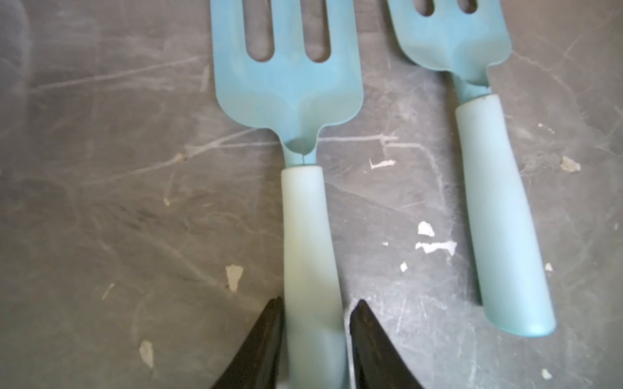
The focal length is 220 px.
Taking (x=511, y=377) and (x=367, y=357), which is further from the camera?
(x=511, y=377)

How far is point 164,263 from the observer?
9.1 centimetres

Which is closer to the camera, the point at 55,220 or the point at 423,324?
the point at 55,220

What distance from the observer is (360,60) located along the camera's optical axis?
0.356 ft

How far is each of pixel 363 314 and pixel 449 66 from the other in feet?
0.378

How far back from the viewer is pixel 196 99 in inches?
3.74

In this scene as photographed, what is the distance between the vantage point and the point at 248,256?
9.7cm

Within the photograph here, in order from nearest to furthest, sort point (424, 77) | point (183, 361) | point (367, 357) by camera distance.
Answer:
point (367, 357) < point (183, 361) < point (424, 77)

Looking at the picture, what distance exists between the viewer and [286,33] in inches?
3.83

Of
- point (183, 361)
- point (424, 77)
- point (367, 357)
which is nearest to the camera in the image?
point (367, 357)

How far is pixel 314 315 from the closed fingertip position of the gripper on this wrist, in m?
0.013

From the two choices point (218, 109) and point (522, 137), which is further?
point (522, 137)

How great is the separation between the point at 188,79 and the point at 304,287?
0.096m

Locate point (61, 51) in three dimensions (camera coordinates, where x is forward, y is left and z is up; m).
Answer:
(0.087, 0.101, 0.051)

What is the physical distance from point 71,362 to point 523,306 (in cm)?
18.9

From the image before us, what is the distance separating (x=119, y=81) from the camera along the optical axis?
90 mm

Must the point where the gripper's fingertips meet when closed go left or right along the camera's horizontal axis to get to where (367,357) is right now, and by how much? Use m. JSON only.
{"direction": "right", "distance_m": 0.017}

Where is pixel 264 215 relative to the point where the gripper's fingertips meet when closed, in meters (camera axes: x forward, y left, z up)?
(0.003, 0.022, 0.039)

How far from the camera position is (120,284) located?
0.088 meters

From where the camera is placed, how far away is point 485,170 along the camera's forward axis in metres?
0.102

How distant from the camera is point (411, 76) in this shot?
0.113 metres

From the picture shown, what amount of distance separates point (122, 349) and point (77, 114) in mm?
90

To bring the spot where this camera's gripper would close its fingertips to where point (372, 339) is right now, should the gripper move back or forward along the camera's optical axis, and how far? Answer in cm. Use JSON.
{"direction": "back", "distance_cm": 2.6}

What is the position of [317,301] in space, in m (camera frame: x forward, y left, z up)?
(0.083, -0.002, -0.041)

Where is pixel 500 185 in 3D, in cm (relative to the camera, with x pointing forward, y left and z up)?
(10.0, -8.6, 0.1)

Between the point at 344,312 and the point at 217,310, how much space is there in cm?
5.7

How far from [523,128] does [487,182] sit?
5.4 cm
